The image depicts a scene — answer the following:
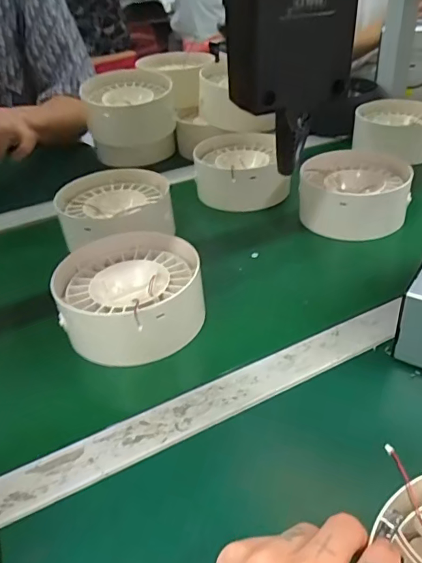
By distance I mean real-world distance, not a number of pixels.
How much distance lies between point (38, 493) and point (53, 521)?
2.7 cm

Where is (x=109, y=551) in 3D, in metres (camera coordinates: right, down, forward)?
(-0.067, 0.180, 0.313)

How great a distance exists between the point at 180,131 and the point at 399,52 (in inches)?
18.03

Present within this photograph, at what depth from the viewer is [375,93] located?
896 millimetres

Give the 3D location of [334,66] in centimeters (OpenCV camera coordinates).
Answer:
(5.6, -9.6, 21.6)

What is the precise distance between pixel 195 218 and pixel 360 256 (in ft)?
0.792

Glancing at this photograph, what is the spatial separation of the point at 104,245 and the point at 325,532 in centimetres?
39.1

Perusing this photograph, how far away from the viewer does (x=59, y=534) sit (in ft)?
1.052

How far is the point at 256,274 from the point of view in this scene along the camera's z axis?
22.31 inches

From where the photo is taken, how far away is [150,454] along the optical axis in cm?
36.4

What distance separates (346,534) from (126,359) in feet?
0.930

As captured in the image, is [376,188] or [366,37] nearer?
[376,188]

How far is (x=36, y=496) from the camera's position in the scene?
0.345 meters

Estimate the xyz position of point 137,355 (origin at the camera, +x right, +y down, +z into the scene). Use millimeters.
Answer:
(-69, 71, 457)

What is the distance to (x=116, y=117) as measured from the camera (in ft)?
2.486

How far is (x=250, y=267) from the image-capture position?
22.80 inches

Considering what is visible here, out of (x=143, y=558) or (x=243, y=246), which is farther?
(x=243, y=246)

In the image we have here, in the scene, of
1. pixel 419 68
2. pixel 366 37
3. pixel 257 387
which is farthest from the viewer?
pixel 366 37

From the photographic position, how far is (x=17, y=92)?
3.017ft

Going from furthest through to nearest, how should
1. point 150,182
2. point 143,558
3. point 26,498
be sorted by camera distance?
point 150,182, point 26,498, point 143,558

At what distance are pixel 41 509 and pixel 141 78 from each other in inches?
27.94

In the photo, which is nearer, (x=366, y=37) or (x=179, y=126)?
(x=179, y=126)

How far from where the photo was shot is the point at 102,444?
1.233 feet
